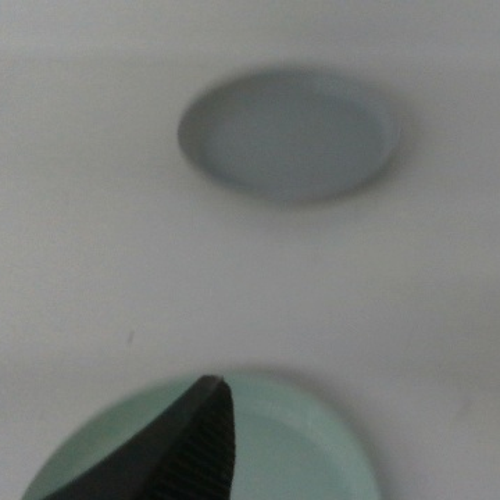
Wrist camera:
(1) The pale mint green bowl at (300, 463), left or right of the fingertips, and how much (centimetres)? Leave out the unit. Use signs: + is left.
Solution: 3.0
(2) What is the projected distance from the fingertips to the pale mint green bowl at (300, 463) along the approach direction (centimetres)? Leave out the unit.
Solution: 18.3
